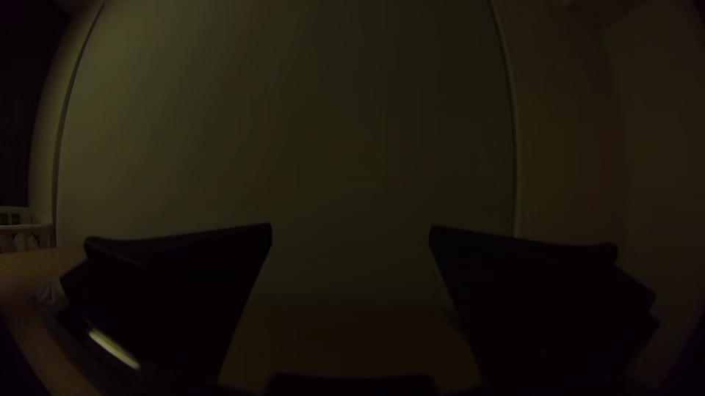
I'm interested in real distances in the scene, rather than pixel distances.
> Point column 194, row 41 is how far from point column 251, row 100?
346mm
> Distance of point column 251, row 100 from the lens?
626mm
> Find the distance between point column 383, row 206 and the camera.
612mm
> Can you tell if point column 499, row 174 is more than 400mm away from the camera? Write 1 for yes and 0 for no.
1
> distance from point column 165, row 43 to point column 383, row 206?
909mm
> Give an estimate of the distance between point column 499, row 174 and point column 541, row 150.
196mm
